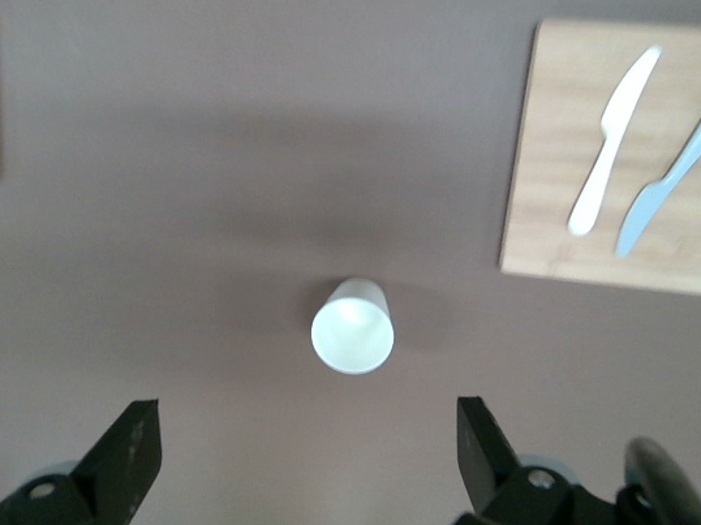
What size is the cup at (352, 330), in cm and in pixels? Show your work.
True size ≈ 9.6 cm
Opposite edges: (352, 279), (352, 373)
Apparent size = 373 − 279 = 94 px
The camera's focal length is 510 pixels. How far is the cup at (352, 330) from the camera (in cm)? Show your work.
Distance from the camera = focal length × true size ÷ apparent size = 510 × 9.6 ÷ 94 = 52.1 cm
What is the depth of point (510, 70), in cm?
47.2
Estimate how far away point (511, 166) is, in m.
0.493
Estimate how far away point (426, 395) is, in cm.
56.8
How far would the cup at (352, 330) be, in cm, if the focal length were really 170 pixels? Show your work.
Distance from the camera = focal length × true size ÷ apparent size = 170 × 9.6 ÷ 94 = 17.4 cm
